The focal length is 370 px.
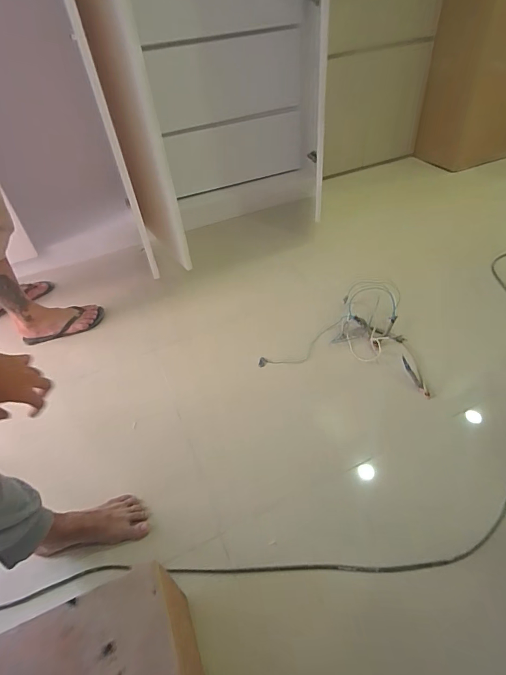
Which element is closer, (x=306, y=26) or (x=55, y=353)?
(x=55, y=353)

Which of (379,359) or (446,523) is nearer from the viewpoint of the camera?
(446,523)

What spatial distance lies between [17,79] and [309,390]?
115.9cm

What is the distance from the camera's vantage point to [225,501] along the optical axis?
875 millimetres

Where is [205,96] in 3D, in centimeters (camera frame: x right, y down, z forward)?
(-19.7, -100.6, 152.6)

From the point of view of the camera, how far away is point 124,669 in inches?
18.55

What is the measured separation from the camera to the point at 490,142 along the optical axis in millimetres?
1972

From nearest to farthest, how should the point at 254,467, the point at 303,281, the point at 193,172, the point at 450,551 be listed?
1. the point at 450,551
2. the point at 254,467
3. the point at 303,281
4. the point at 193,172

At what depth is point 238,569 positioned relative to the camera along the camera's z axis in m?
0.730

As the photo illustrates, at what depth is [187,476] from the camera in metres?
0.936

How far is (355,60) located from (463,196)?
33.56 inches

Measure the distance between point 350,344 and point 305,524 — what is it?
0.510m

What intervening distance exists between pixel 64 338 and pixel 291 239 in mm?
972

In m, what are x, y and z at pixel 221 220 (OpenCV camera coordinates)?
(-0.148, -0.545, 1.723)

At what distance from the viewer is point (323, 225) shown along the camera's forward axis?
1.631 m

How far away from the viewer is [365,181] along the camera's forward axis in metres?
1.886

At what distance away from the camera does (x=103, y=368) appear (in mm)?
1132

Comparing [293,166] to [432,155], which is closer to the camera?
[293,166]

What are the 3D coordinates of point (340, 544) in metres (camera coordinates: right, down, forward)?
(0.173, 0.409, 0.756)

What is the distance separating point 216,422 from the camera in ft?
3.384

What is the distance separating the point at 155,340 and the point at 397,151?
1836 mm

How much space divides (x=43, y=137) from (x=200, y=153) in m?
0.722

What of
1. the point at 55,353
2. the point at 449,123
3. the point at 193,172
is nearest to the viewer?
the point at 55,353
